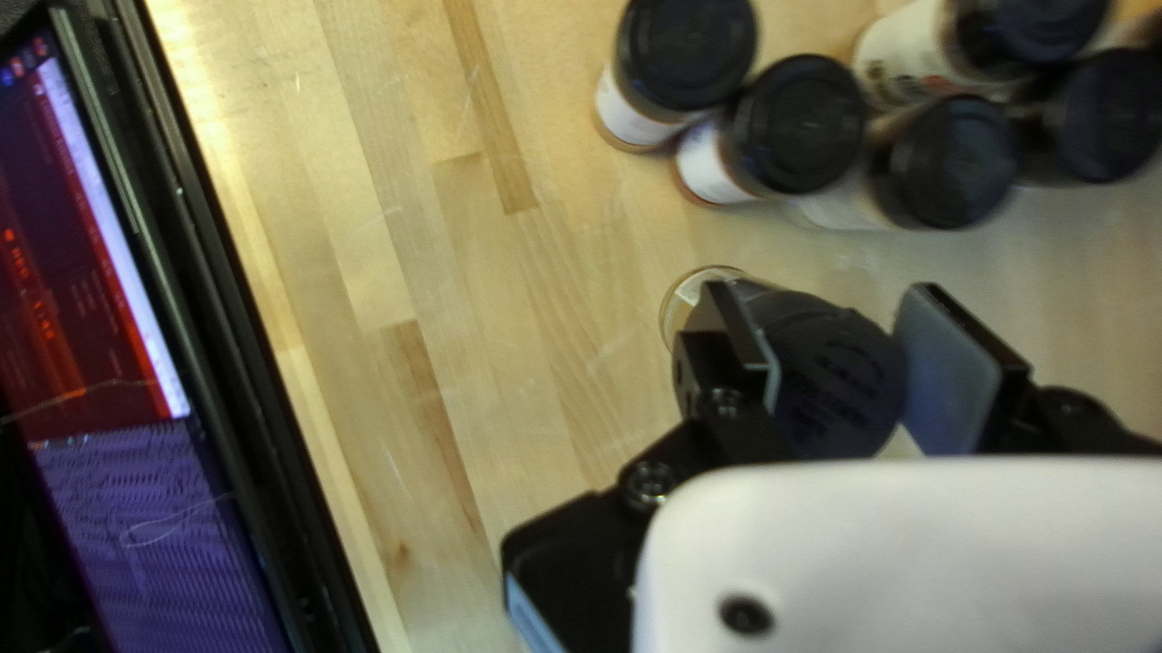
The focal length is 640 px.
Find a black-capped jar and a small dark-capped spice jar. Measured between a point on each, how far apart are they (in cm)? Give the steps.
Black-capped jar: pixel (1087, 112), depth: about 20.9 cm
Small dark-capped spice jar: pixel (772, 148), depth: about 20.5 cm
Gap across the image: about 10.5 cm
Depth gap = 20.9 - 20.5 = 0.4 cm
Distance = sqrt(gap across the image^2 + depth gap^2) = sqrt(10.5^2 + 0.4^2) = 10.5 cm
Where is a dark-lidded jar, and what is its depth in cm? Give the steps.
Location: (929, 180)
Edge pixels: (903, 109), (903, 228)
Size in the image = 228 - 109 = 119 px
Physical size: about 4.1 cm
Distance = focal length * physical size / size in the image = 640 * 4.1 / 119 = 22.1 cm
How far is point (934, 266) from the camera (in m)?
0.324
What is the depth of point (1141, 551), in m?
0.069
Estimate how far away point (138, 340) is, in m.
0.300
